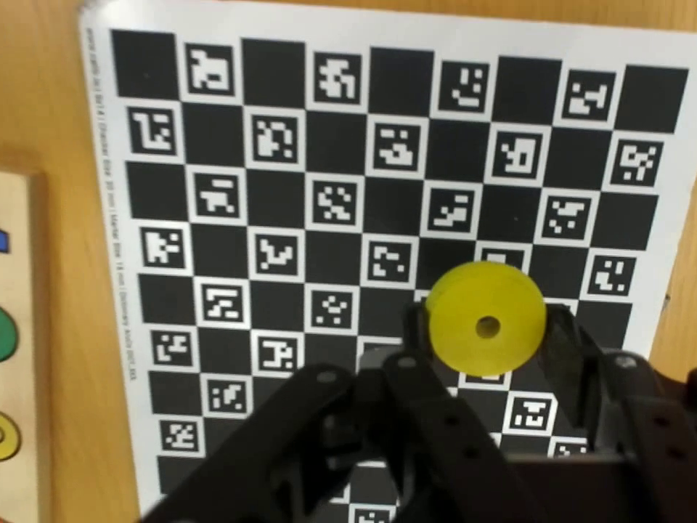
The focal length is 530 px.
(1) In this photo, does the black-and-white checkerboard @ (271, 195) lie less than 30 cm from the point the shot was taken from? Answer yes or no.
Solution: yes
(2) Who's closer to the camera, the point at (564, 440) or the round yellow block @ (486, 290)?
Solution: the round yellow block @ (486, 290)
(3) Please compute the straight-line distance between the black-and-white checkerboard @ (271, 195) and the round yellow block @ (486, 290). Give it in centimeters.
Solution: 8 cm
(4) The point at (224, 269) — depth in centimeters?
Solution: 19 cm
